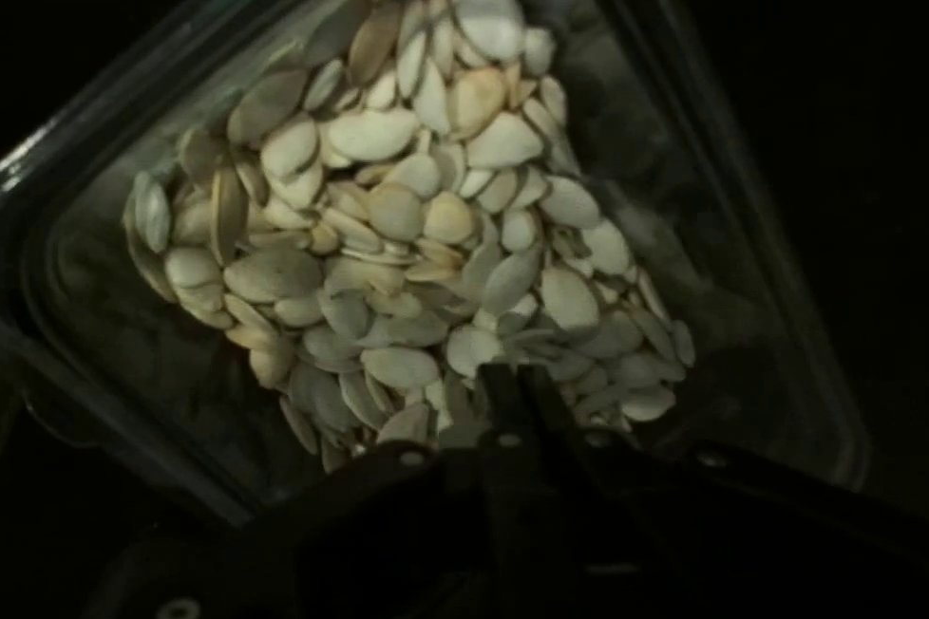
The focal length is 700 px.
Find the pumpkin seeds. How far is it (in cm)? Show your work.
Location: (415, 237)
Endpoints: (229, 339), (582, 174)
Span in pixels = √((582 − 229)² + (339 − 174)²) = 390 px
Real span ≈ 9.7 cm
Depth = focal length × real span / span in pixels = 700 × 9.7 / 390 = 17.4 cm
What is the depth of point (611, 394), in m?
0.200
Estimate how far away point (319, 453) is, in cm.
19.4
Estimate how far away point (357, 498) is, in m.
0.110
